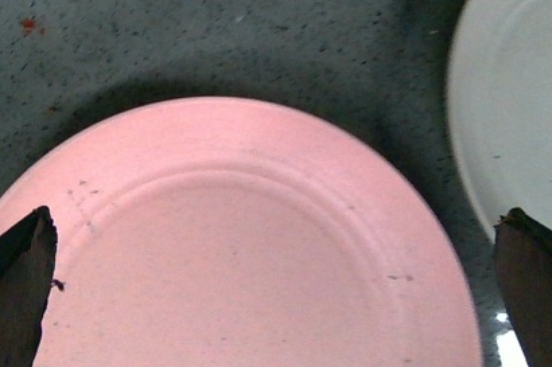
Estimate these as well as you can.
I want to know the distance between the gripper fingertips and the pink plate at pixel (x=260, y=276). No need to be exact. 0.16 m
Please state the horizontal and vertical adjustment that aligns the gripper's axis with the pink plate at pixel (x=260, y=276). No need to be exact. 0.01 m right / 0.12 m down
